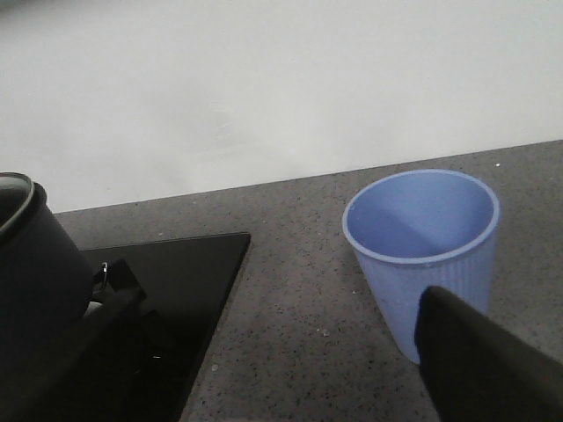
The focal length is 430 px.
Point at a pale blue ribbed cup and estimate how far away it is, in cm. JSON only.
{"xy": [419, 228], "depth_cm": 28.5}
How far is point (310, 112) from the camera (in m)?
0.475
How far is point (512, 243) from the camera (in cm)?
34.2
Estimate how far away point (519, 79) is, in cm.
41.4
